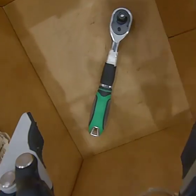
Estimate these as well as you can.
depth of the ratchet wrench at (109, 76)
Judging by eye, the ratchet wrench at (109, 76) is 11.0 inches from the camera.
Please identify which of the surface at (118, 185) and the surface at (179, 120) is nearest the camera.
Between the surface at (118, 185) and the surface at (179, 120), the one that comes first in depth is the surface at (118, 185).
What's the distance to the surface at (98, 194) from the camera position?
From where the picture was taken, the surface at (98, 194) is about 9.7 inches away.
Depth of the surface at (85, 146) from the viewer?
From the lens, the surface at (85, 146) is about 12.9 inches away.
Report the depth value at the surface at (31, 60).
The distance from the camera to the surface at (31, 60) comes out to 11.7 inches.
From this vantage point, how far off is the surface at (61, 97)?
The photo places the surface at (61, 97) at a depth of 12.1 inches.
